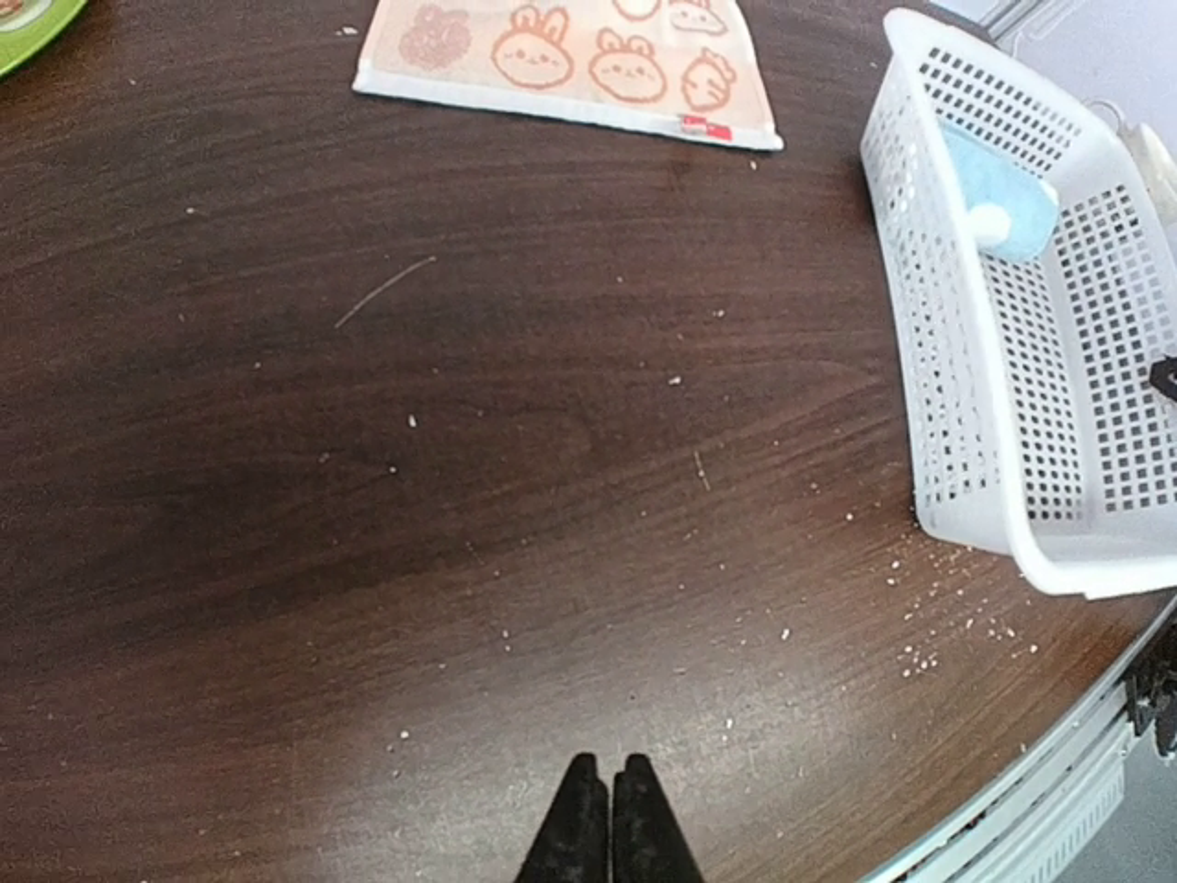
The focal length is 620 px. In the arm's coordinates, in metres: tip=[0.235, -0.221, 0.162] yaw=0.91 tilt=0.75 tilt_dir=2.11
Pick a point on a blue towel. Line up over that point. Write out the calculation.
Blue towel: pixel (1012, 203)
Spot straight below the gripper: (487, 685)
Offset right in the picture ≈ 0.315 m
Offset up in the picture ≈ 0.285 m
Picture right, in the arm's axes = (cos(yaw), sin(yaw)) = (cos(0.91), sin(0.91)) = (0.614, 0.790)
Picture up, in the arm's axes = (-sin(yaw), cos(yaw)) = (-0.790, 0.614)
Move = offset right * picture right + offset up * picture up = 0.315 * (0.614, 0.790) + 0.285 * (-0.790, 0.614) = (-0.032, 0.424) m
Target = tip + move = (0.235, -0.221) + (-0.032, 0.424) = (0.203, 0.203) m
Length of the move = sqrt((-0.032)^2 + 0.424^2) = 0.425 m
Already lined up (within 0.02 m)? 0.425 >= 0.02, so no
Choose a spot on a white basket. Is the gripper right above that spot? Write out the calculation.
White basket: pixel (1043, 436)
Spot straight below the gripper: (487, 685)
Offset right in the picture ≈ 0.368 m
Offset up in the picture ≈ 0.139 m
Picture right, in the arm's axes = (cos(yaw), sin(yaw)) = (cos(0.91), sin(0.91)) = (0.614, 0.790)
Picture up, in the arm's axes = (-sin(yaw), cos(yaw)) = (-0.790, 0.614)
Move = offset right * picture right + offset up * picture up = 0.368 * (0.614, 0.790) + 0.139 * (-0.790, 0.614) = (0.116, 0.376) m
Target = tip + move = (0.235, -0.221) + (0.116, 0.376) = (0.351, 0.155) m
Length of the move = sqrt(0.116^2 + 0.376^2) = 0.393 m
Lined up (within 0.02 m)? 0.393 >= 0.02, so no
